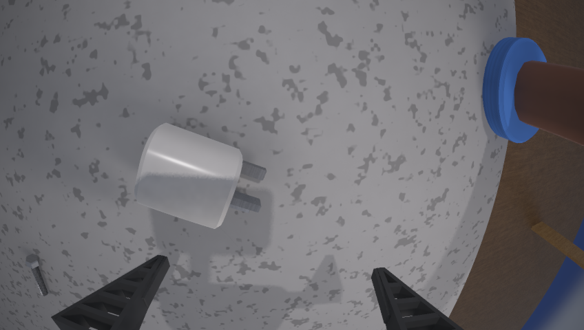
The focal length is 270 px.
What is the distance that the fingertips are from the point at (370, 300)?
14.9 cm
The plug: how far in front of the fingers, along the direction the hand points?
0.6 cm
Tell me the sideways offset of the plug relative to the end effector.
left 3.2 cm
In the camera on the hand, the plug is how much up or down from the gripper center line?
up 4.9 cm
